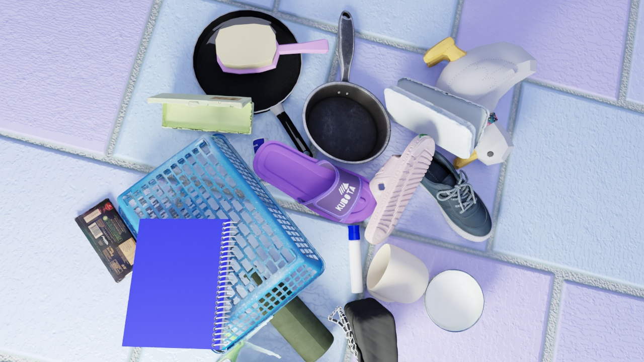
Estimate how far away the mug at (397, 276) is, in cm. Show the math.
Edge pixels: (366, 275), (428, 275)
Actual size across the view ≈ 12.1 cm
Size in the image = 428 - 366 = 62 px
Focal length ≈ 460 px
Distance from the camera = focal length × actual size / size in the image = 460 × 12.1 / 62 = 89.8 cm
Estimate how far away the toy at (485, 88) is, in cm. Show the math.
Edge pixels: (488, 44), (488, 165)
Actual size across the view ≈ 24.5 cm
Size in the image = 165 - 44 = 121 px
Distance from the camera = focal length × actual size / size in the image = 460 × 24.5 / 121 = 93.1 cm
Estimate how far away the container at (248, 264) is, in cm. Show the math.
Edge pixels: (162, 163), (274, 313)
Actual size across the view ≈ 34.4 cm
Size in the image = √((274 - 162)² + (313 - 163)²) = 187 px
Distance from the camera = focal length × actual size / size in the image = 460 × 34.4 / 187 = 84.6 cm
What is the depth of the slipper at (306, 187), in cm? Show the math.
Edge pixels: (254, 158), (374, 210)
Actual size across the view ≈ 25.2 cm
Size in the image = √((374 - 254)² + (210 - 158)²) = 131 px
Distance from the camera = focal length × actual size / size in the image = 460 × 25.2 / 131 = 88.5 cm
